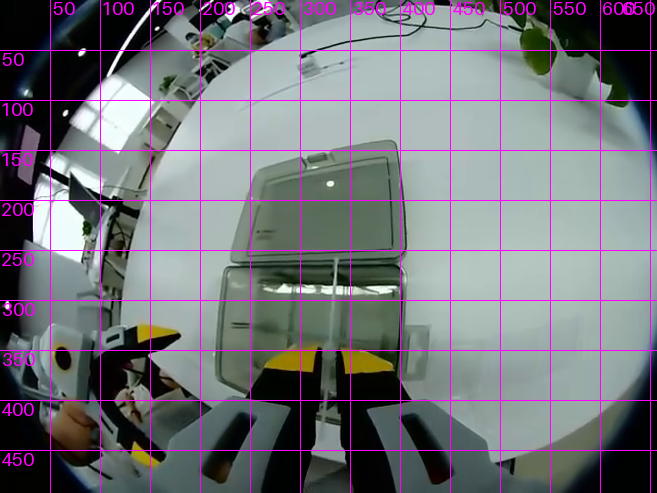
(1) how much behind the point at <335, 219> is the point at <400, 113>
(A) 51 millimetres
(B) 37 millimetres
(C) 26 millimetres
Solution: (B) 37 millimetres
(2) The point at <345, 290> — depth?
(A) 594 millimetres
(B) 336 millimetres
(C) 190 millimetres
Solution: (C) 190 millimetres
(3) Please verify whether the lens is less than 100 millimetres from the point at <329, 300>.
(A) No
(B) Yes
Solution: (A) No
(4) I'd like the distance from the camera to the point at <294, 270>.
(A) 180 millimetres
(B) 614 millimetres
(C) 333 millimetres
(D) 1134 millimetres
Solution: (A) 180 millimetres
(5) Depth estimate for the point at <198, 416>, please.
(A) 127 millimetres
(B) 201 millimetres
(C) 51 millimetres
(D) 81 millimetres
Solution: (B) 201 millimetres
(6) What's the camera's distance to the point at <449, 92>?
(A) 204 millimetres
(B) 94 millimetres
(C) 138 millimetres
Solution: (A) 204 millimetres
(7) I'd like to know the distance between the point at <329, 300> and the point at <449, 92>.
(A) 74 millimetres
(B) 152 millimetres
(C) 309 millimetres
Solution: (C) 309 millimetres
